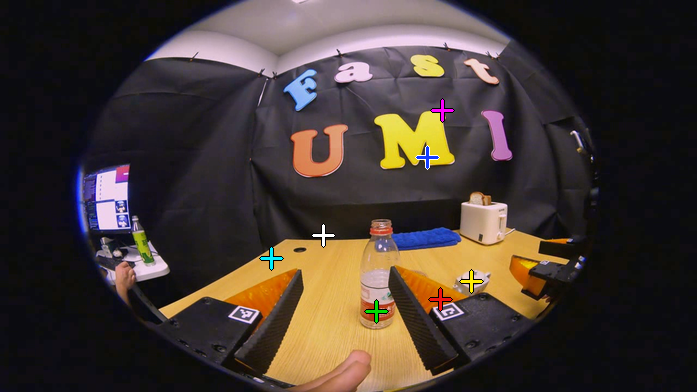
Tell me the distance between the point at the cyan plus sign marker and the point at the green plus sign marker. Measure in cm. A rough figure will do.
~44 centimeters.

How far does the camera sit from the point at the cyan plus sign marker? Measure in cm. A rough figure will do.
~51 centimeters.

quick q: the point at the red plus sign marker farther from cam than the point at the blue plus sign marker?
Nope.

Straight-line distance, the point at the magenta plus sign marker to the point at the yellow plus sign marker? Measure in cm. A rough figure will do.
~78 centimeters.

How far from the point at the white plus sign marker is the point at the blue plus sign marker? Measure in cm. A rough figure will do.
~61 centimeters.

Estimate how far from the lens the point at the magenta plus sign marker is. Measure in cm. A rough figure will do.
~62 centimeters.

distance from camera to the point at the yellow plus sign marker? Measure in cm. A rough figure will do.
~21 centimeters.

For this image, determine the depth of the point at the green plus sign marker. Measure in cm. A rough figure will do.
~19 centimeters.

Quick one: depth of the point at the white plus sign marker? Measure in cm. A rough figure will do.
~77 centimeters.

